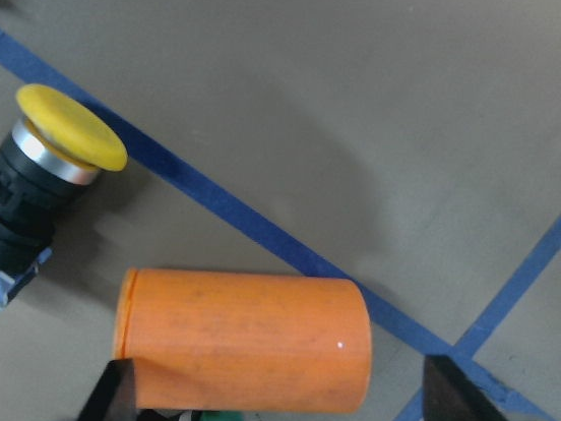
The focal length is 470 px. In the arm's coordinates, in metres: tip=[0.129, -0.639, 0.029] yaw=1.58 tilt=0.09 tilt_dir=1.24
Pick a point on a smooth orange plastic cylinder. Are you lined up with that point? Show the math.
Smooth orange plastic cylinder: pixel (241, 340)
Where the gripper would land: (275, 368)
Gap right in the picture ≈ -0.012 m
Gap up in the picture ≈ 0.015 m
Picture right, in the arm's axes = (cos(yaw), sin(yaw)) = (cos(1.58), sin(1.58)) = (-0.009, 1.000)
Picture up, in the arm's axes = (-sin(yaw), cos(yaw)) = (-1.000, -0.009)
Move = gap right * picture right + gap up * picture up = -0.012 * (-0.009, 1.000) + 0.015 * (-1.000, -0.009) = (-0.015, -0.012) m
New position = tip + move = (0.129, -0.639) + (-0.015, -0.012) = (0.114, -0.651) m
Distance to move = sqrt((-0.015)^2 + (-0.012)^2) = 0.019 m
Lined up (within 0.02 m)? 0.019 < 0.02, so yes
